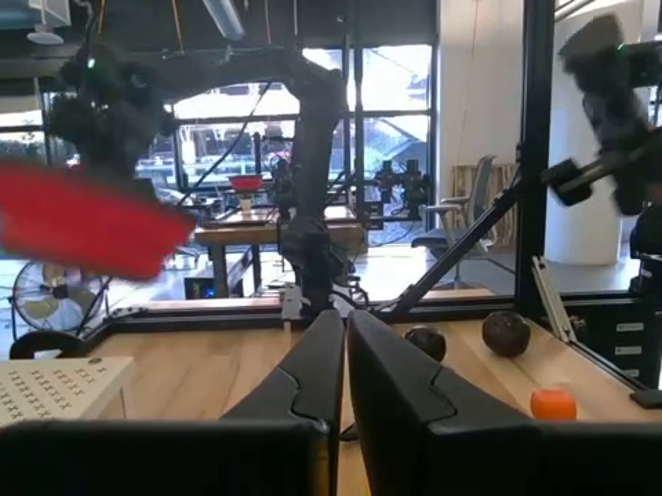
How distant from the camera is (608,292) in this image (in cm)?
86.0

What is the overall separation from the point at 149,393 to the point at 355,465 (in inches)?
11.67

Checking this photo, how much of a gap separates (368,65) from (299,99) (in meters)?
3.520

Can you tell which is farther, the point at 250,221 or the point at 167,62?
the point at 250,221

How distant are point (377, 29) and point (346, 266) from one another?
3723 millimetres

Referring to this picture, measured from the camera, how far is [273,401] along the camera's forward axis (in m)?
0.062

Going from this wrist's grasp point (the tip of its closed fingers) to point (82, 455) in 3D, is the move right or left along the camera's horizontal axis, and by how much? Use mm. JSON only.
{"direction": "left", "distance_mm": 24}

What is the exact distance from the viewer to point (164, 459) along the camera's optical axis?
0.111 feet

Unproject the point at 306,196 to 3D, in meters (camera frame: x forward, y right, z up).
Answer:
(0.748, -0.041, 0.086)

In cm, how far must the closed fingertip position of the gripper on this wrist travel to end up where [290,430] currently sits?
7.6

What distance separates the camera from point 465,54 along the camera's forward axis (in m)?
3.916

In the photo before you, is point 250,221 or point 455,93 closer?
point 250,221

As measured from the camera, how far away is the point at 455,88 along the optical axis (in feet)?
12.964

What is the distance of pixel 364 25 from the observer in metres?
3.932

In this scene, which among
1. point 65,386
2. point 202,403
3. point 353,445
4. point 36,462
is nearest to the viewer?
point 36,462

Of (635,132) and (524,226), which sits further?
(524,226)

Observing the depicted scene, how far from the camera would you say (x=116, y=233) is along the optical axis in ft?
1.589

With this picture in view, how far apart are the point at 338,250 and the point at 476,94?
11.921ft

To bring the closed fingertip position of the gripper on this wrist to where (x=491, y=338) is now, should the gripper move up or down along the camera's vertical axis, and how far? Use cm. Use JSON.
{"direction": "down", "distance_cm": 10.9}

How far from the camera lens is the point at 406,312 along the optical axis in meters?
0.803

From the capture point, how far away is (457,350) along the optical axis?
0.671m

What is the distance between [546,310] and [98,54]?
756mm

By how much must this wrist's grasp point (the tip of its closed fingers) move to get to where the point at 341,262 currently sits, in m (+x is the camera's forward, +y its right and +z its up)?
(0.655, 0.012, -0.004)

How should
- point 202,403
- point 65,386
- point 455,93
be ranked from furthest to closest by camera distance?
point 455,93
point 202,403
point 65,386

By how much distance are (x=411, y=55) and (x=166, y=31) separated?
2.140 m

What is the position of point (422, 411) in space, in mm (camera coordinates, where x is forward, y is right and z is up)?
(61, 12, -22)

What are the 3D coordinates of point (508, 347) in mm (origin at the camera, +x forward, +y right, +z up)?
(635, 248, -140)
